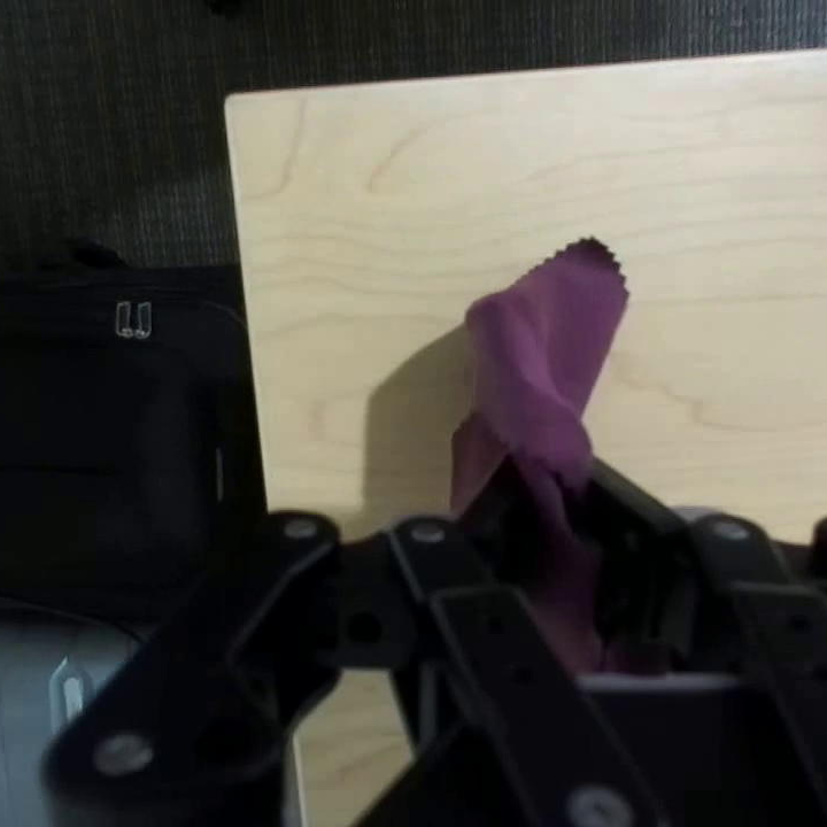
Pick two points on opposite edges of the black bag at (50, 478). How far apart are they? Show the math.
Real size ≈ 33.7 cm
Opposite edges: (38, 275), (59, 607)
Size in pixels = √((59 - 38)² + (607 - 275)²) = 333 px
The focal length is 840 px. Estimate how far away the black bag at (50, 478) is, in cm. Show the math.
Depth = focal length × real size / size in pixels = 840 × 33.7 / 333 = 85.0 cm
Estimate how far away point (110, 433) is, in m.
0.818
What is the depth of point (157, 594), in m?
0.853
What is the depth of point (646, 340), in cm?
25.4
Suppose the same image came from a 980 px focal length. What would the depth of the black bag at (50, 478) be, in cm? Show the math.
Depth = focal length × real size / size in pixels = 980 × 33.7 / 333 = 99.2 cm
